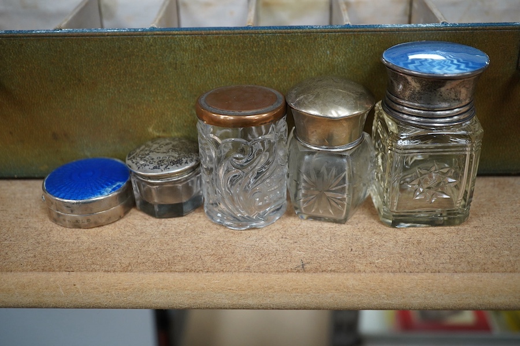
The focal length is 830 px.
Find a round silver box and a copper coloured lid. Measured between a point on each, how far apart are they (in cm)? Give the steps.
Round silver box: at (88, 193), depth ~ 42.7 cm
Copper coloured lid: at (240, 106), depth ~ 40.4 cm
Difference in the image plane ~ 9.0 cm
Depth difference = 42.7 - 40.4 = 2.3 cm
Distance = sqrt(difference in the image plane**2 + depth difference**2) = sqrt(9.0**2 + 2.3**2) = 9.3 cm
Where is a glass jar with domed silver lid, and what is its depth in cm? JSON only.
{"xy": [427, 134], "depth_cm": 40.4}
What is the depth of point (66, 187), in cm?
43.1
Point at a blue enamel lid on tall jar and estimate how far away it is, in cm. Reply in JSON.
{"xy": [432, 81], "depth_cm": 38.6}
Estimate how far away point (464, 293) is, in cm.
39.0
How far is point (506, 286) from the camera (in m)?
0.391
